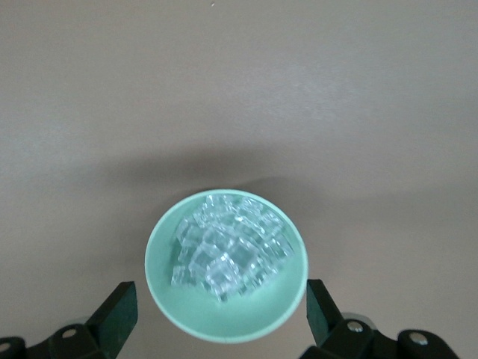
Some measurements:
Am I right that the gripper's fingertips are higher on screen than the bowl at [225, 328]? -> Yes
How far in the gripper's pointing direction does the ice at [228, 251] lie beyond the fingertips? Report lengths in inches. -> Approx. 3.8 inches
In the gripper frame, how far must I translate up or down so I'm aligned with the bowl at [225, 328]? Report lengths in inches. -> Down 3.2 inches
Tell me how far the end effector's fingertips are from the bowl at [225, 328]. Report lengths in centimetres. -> Approx. 11.7 centimetres
